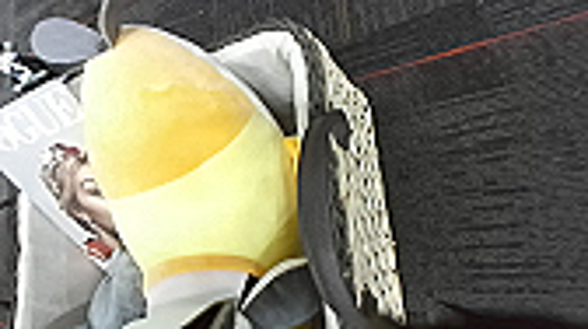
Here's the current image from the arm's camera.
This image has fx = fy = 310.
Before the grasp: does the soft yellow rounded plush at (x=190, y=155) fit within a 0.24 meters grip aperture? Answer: yes
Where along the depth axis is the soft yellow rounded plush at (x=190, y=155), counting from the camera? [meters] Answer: 0.197 meters.
